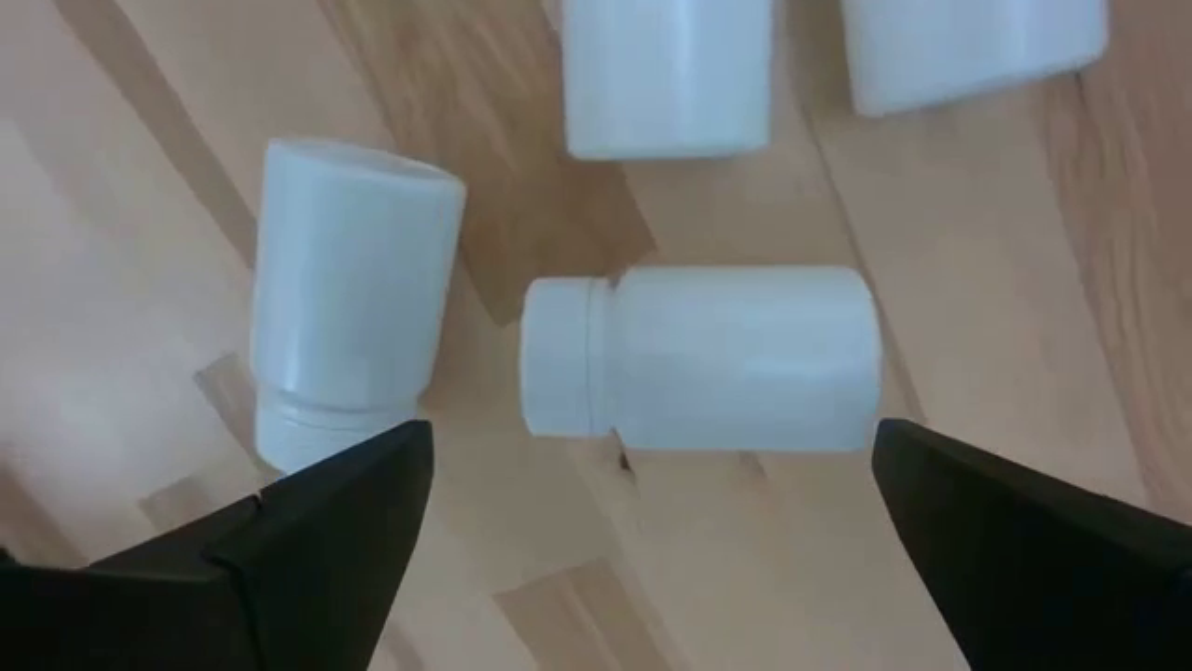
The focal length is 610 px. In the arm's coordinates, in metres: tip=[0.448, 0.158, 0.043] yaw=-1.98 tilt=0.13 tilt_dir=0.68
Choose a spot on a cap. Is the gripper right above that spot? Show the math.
Cap: at (565, 409)
Where the gripper would land: (659, 412)
Gap right in the picture ≈ -0.020 m
Gap up in the picture ≈ 0.000 m
Picture right, in the arm's axes = (cos(yaw), sin(yaw)) = (cos(-1.98), sin(-1.98)) = (-0.398, -0.917)
Picture up, in the arm's axes = (-sin(yaw), cos(yaw)) = (0.917, -0.398)
Move = gap right × picture right + gap up × picture up = -0.020 × (-0.398, -0.917) + 0.000 × (0.917, -0.398) = (0.008, 0.018) m
Target = tip + move = (0.448, 0.158) + (0.008, 0.018) = (0.456, 0.176) m
Length of the move = √(0.008² + 0.018²) = 0.01970 m
Lined up (within 0.02 m)? 0.01970 < 0.02, so yes
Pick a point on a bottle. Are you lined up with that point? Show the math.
Bottle: at (693, 356)
Where the gripper would land: (659, 412)
Gap right in the picture ≈ 0.007 m
Gap up in the picture ≈ 0.013 m
Picture right, in the arm's axes = (cos(yaw), sin(yaw)) = (cos(-1.98), sin(-1.98)) = (-0.398, -0.917)
Picture up, in the arm's axes = (-sin(yaw), cos(yaw)) = (0.917, -0.398)
Move = gap right × picture right + gap up × picture up = 0.007 × (-0.398, -0.917) + 0.013 × (0.917, -0.398) = (0.009, -0.012) m
Target = tip + move = (0.448, 0.158) + (0.009, -0.012) = (0.457, 0.146) m
Length of the move = √(0.009² + (-0.012)²) = 0.015 m
Lined up (within 0.02 m)? 0.015 < 0.02, so yes
